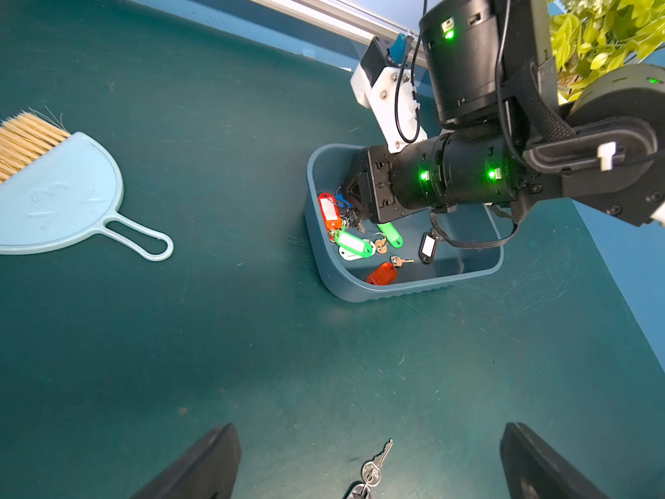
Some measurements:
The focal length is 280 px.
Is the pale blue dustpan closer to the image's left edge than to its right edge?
yes

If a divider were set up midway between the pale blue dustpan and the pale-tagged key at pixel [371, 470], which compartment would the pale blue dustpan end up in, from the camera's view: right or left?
left

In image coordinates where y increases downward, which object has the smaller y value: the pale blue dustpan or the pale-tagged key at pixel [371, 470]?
the pale blue dustpan

